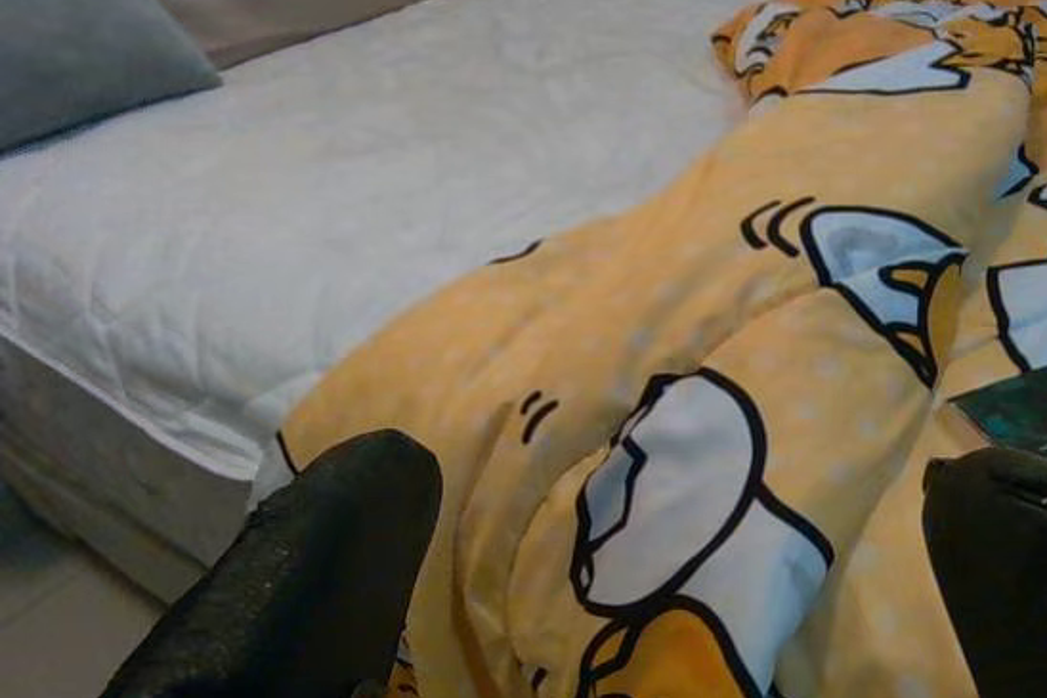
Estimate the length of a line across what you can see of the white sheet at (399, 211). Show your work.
Real size ≈ 69.2 cm
Opposite edges: (33, 354), (728, 84)
Size in pixels = √((728 - 33)² + (354 - 84)²) = 746 px
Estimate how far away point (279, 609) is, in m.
0.063
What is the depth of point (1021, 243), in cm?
42.1
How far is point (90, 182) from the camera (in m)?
0.810
